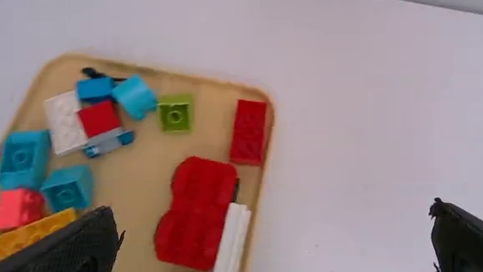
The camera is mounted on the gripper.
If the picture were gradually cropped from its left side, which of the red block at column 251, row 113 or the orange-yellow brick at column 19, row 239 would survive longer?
The red block
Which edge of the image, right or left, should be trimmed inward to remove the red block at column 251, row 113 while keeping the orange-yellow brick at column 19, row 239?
Right
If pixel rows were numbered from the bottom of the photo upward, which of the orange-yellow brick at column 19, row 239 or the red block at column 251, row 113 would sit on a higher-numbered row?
The red block
